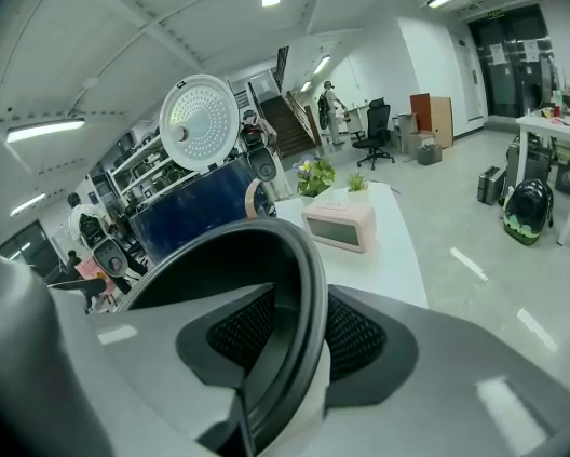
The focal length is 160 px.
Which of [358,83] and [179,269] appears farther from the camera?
[358,83]

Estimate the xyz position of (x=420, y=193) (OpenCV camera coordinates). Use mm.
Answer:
(1431, -329, 1370)

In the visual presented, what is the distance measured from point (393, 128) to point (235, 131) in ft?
10.533

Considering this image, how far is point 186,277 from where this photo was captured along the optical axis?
17.1 centimetres

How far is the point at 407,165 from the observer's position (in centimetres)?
192.8

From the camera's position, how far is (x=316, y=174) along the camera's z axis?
0.348 metres

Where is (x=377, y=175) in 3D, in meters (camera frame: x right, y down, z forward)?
(1.342, -0.749, 2.068)

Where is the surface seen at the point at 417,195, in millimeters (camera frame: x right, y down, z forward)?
(1392, -318, 1382)

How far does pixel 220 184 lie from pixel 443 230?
1.490 m

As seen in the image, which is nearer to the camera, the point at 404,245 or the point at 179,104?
the point at 404,245

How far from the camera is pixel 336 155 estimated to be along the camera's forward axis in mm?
3150

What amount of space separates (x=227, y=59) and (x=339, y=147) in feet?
10.195

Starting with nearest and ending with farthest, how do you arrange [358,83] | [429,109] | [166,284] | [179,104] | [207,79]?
[166,284]
[207,79]
[179,104]
[429,109]
[358,83]

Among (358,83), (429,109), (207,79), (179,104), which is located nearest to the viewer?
(207,79)

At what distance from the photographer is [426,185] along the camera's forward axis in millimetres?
1418

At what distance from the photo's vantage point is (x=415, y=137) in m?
1.795

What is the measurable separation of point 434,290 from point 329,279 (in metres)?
0.945

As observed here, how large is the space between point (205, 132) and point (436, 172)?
8.100ft

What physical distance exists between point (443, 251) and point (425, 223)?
0.336 meters

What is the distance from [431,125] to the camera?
1665mm

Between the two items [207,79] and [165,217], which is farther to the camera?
[207,79]

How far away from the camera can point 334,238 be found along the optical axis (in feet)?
0.945

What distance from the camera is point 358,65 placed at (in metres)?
2.323
